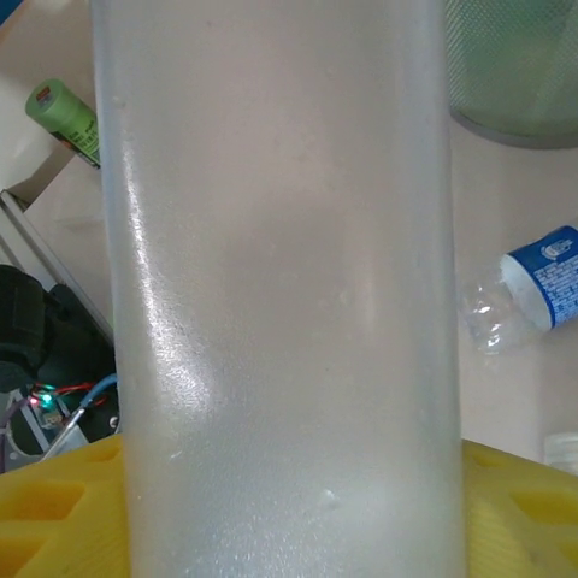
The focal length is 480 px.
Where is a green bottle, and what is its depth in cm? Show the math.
Pixel: (57, 108)
Edges: (58, 139), (87, 104)
Size in pixels = sqrt((87 - 58)^2 + (139 - 104)^2) = 45 px
Actual size ≈ 4.7 cm
Distance from the camera = focal length * actual size / size in pixels = 480 * 4.7 / 45 = 50.1 cm
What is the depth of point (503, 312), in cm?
34.3
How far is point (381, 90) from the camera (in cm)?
6.3
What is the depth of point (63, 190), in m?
0.59
